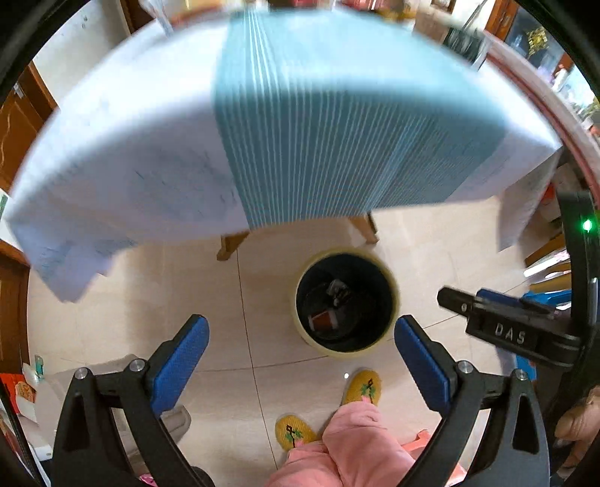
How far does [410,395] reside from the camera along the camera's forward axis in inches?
23.83

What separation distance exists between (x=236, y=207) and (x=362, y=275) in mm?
462

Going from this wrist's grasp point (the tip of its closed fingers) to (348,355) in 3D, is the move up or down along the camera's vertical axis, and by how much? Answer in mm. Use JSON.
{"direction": "down", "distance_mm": 176}

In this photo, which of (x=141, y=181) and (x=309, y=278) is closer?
(x=141, y=181)

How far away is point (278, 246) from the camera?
77.4 centimetres

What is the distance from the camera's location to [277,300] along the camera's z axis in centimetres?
71.5

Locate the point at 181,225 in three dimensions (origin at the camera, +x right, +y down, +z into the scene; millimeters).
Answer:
(-109, -26, 193)

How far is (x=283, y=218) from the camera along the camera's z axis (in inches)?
8.57

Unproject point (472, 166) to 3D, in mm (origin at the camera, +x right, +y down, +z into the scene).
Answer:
(176, -89, 172)

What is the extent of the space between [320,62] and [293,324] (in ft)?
2.205

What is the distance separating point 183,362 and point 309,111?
139mm

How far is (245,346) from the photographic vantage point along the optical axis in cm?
66.4

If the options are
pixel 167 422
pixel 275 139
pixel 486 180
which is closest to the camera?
pixel 275 139

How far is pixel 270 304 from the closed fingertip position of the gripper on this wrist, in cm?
59.9

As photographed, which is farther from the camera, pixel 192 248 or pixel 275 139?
pixel 192 248

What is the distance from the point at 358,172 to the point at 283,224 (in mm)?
640

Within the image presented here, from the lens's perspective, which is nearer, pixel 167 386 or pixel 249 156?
pixel 167 386

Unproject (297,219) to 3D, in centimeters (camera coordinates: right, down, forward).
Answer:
(-0.2, -3.4, 22.5)

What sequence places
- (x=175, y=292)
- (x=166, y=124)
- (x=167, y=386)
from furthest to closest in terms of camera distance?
1. (x=175, y=292)
2. (x=166, y=124)
3. (x=167, y=386)

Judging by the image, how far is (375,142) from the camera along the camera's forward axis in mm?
138

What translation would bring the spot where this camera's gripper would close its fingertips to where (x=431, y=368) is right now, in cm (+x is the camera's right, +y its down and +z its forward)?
(5.0, 0.9, -6.2)

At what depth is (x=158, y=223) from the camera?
17.9 centimetres

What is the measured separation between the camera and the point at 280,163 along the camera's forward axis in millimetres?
144

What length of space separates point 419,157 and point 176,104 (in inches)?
7.05

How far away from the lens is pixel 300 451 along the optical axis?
1.492 feet

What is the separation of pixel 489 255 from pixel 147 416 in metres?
1.166

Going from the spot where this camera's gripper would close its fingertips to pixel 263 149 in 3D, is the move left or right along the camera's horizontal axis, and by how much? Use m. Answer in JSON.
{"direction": "left", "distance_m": 0.021}
